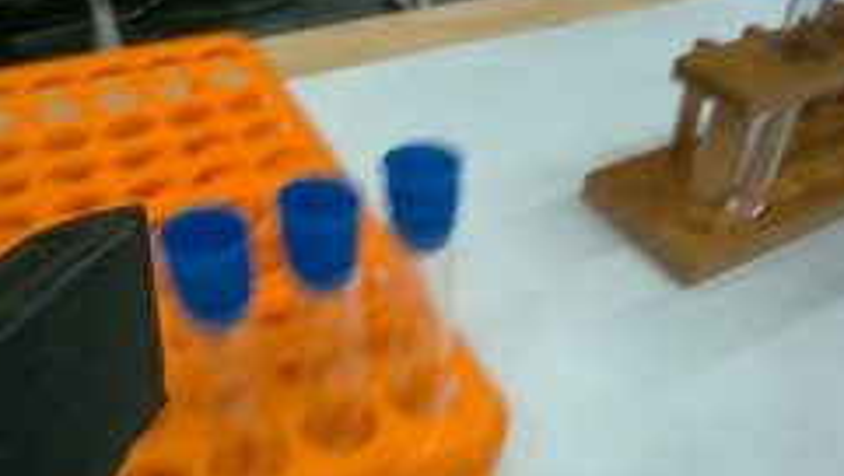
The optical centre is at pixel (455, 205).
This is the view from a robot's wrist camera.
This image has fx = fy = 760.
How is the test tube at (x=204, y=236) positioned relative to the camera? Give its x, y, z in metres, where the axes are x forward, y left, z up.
(0.134, 0.044, -0.005)
